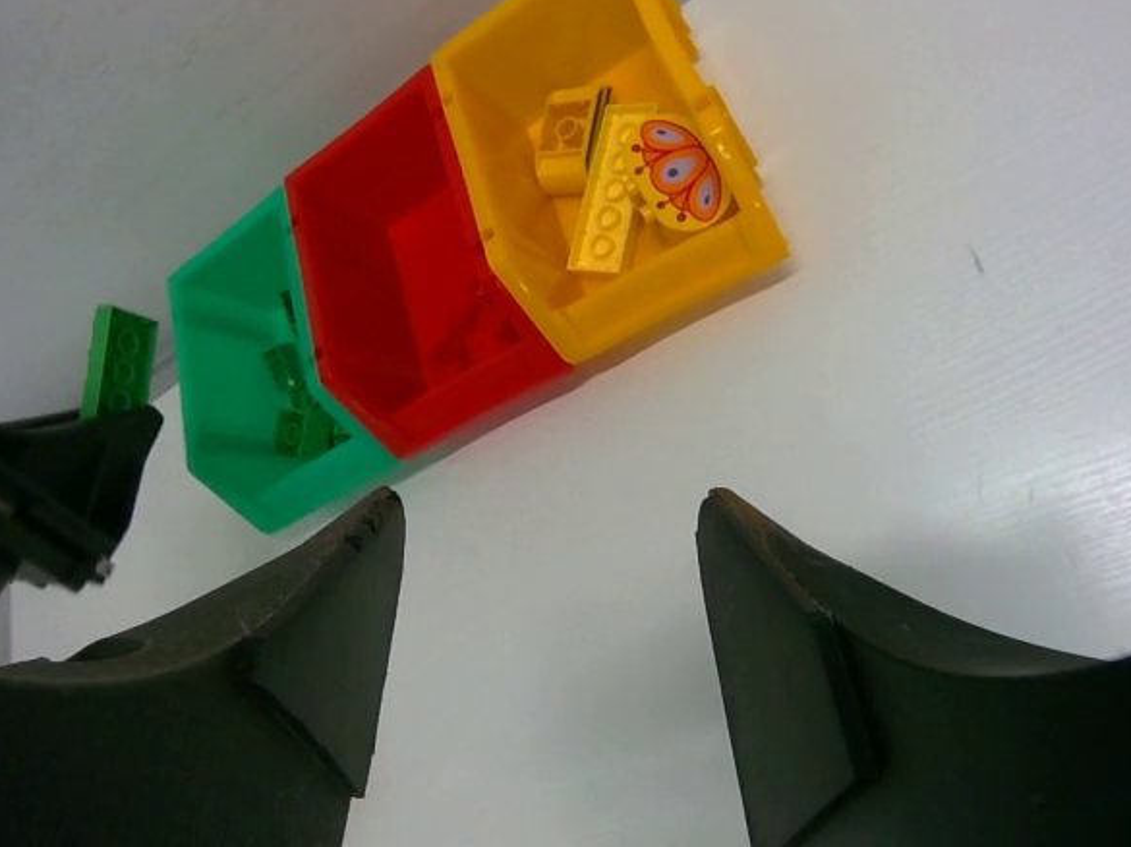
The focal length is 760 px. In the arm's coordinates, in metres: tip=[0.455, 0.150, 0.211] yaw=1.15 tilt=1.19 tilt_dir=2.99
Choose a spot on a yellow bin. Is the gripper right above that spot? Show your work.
Yellow bin: pixel (596, 20)
Spot straight below the gripper: (840, 555)
Gap right in the image ≈ -0.086 m
Gap up in the image ≈ 0.282 m
Image right, in the arm's axes = (cos(yaw), sin(yaw)) = (cos(1.15), sin(1.15)) = (0.408, 0.913)
Image up, in the arm's axes = (-sin(yaw), cos(yaw)) = (-0.913, 0.408)
Move = gap right · image right + gap up · image up = -0.086 · (0.408, 0.913) + 0.282 · (-0.913, 0.408) = (-0.293, 0.037) m
New position = tip + move = (0.455, 0.150) + (-0.293, 0.037) = (0.162, 0.187) m
Length of the move = √((-0.293)² + 0.037²) = 0.295 m
Lined up (within 0.02 m)? 0.295 ≥ 0.02, so no
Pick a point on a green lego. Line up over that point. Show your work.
Green lego: pixel (122, 335)
Spot straight below the gripper: (840, 555)
Gap right in the image ≈ -0.285 m
Gap up in the image ≈ 0.107 m
Image right, in the arm's axes = (cos(yaw), sin(yaw)) = (cos(1.15), sin(1.15)) = (0.408, 0.913)
Image up, in the arm's axes = (-sin(yaw), cos(yaw)) = (-0.913, 0.408)
Move = gap right · image right + gap up · image up = -0.285 · (0.408, 0.913) + 0.107 · (-0.913, 0.408) = (-0.214, -0.217) m
New position = tip + move = (0.455, 0.150) + (-0.214, -0.217) = (0.241, -0.067) m
Length of the move = √((-0.214)² + (-0.217)²) = 0.305 m
Lined up to begin with (within 0.02 m)? 0.305 ≥ 0.02, so no
